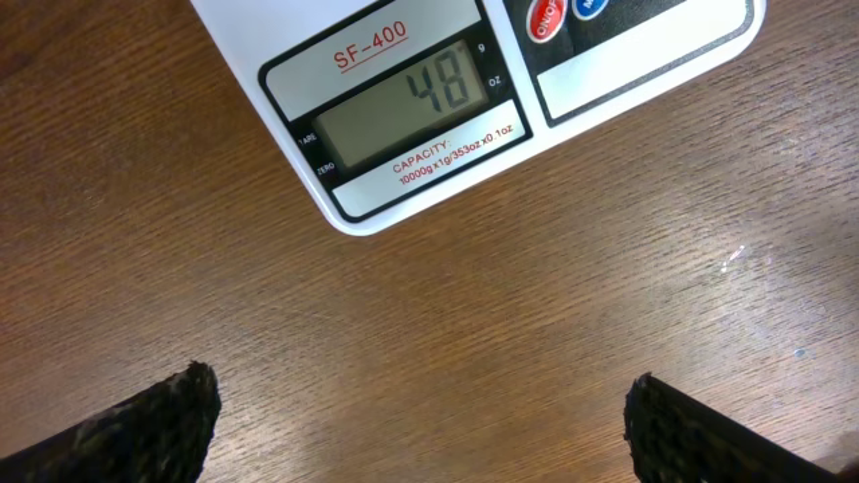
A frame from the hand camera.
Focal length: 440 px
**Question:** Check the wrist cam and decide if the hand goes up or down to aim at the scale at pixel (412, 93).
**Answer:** up

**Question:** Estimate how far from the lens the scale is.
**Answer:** approx. 13.3 cm

